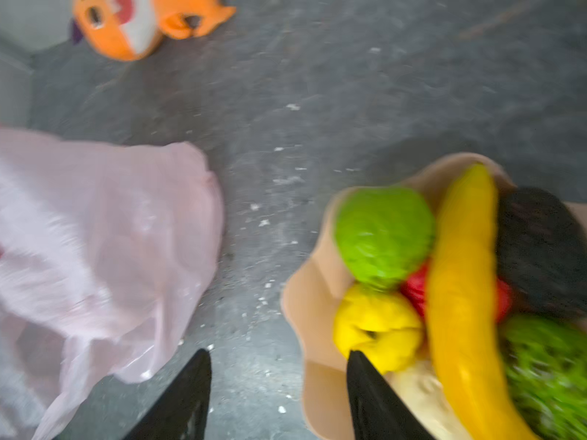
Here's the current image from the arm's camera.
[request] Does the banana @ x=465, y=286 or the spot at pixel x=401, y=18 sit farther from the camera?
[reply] The spot at pixel x=401, y=18.
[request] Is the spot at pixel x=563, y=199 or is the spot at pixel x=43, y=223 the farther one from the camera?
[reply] The spot at pixel x=563, y=199.
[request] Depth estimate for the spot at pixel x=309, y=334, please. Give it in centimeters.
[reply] Approximately 23.1cm.
